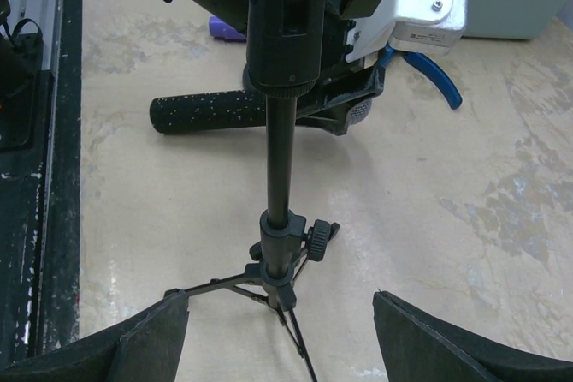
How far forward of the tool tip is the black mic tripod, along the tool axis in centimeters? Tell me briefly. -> Close to 2.6 cm.
